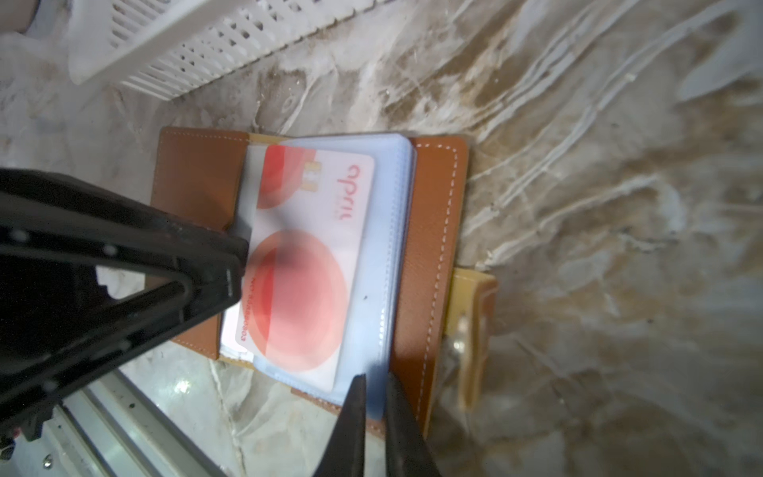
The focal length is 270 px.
Can u tell how long the credit card is
In centimeters, please. Tell me briefly.
Probably 8.4 centimeters.

I need the actual distance from the credit card at (308, 219) to the white basket at (157, 45), not the on-screen one. In centimeters, please. Tell me briefly.
Approximately 9.8 centimeters.

